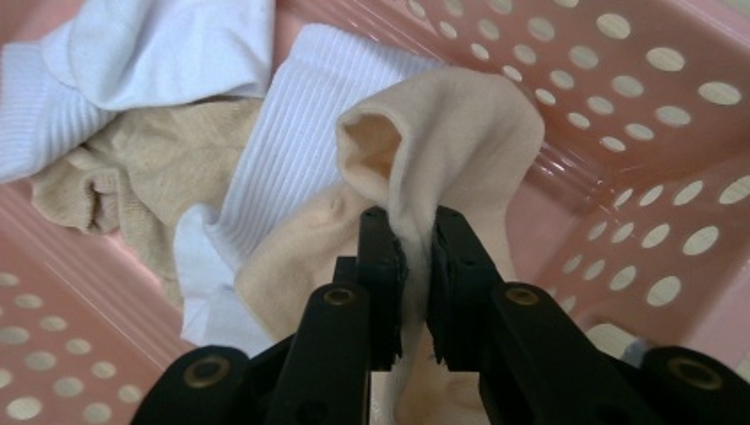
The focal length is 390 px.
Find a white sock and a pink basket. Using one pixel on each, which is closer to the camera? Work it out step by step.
White sock: pixel (340, 66), depth ≈ 16.0 cm
Pink basket: pixel (628, 227), depth ≈ 12.3 cm
Depths: 12.3 < 16.0
Closer: pink basket
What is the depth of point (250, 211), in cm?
14.0
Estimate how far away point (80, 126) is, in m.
0.164
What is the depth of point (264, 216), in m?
0.143
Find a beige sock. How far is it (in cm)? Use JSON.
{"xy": [153, 165], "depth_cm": 16.0}
